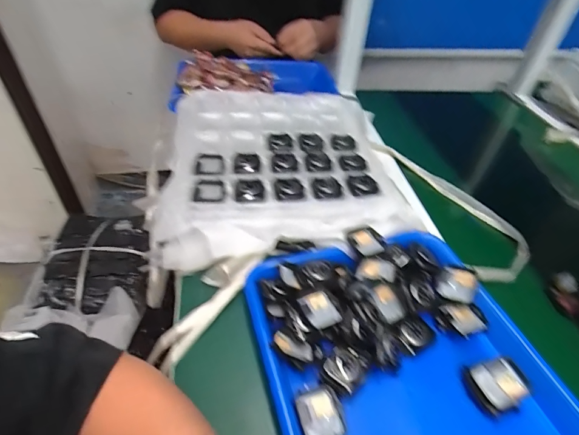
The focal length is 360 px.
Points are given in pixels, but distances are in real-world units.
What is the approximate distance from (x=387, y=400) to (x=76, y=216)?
1176mm

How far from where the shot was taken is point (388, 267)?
40.0 cm

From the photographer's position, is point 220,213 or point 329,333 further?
point 220,213

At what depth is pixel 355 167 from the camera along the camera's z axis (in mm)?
489

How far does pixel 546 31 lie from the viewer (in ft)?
2.365

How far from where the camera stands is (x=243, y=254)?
401 mm

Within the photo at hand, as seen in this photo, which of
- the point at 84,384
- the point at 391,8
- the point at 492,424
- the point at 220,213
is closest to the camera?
the point at 84,384

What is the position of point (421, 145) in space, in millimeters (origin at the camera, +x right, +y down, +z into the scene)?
(344, -187, 929)

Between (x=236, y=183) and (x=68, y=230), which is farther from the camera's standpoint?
(x=68, y=230)

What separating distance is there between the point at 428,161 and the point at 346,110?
0.443m

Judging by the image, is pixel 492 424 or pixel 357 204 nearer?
pixel 492 424

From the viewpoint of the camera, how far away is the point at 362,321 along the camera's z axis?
13.43 inches

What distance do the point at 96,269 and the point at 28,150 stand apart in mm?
473

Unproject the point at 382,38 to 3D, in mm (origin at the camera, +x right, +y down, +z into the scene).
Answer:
(300, -576, 1148)

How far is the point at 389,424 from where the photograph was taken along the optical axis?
31.3 centimetres

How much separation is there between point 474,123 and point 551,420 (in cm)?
75.6

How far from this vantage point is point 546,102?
0.787m

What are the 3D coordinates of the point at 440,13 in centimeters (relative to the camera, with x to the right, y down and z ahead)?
(47.9, -64.4, 112.6)

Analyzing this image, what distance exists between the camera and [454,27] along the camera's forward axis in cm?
117.9

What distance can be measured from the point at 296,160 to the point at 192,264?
198 mm

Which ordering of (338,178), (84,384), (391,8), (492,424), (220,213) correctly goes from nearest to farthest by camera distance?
1. (84,384)
2. (492,424)
3. (220,213)
4. (338,178)
5. (391,8)

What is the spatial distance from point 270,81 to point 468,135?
20.59 inches

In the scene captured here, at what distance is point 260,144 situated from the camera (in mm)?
524
